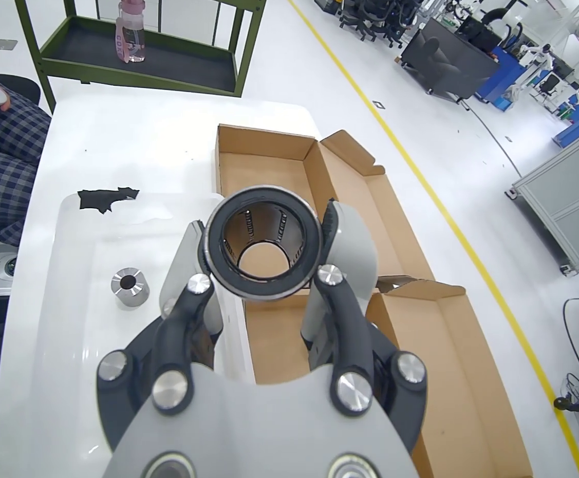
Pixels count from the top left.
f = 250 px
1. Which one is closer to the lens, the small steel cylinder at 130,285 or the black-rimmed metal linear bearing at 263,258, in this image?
small steel cylinder
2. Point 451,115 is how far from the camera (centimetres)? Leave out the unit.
285.7
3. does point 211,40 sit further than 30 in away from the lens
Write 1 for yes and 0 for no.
1
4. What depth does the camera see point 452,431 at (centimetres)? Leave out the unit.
35.5
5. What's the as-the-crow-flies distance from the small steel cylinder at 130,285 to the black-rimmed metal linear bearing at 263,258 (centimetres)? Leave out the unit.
20.0
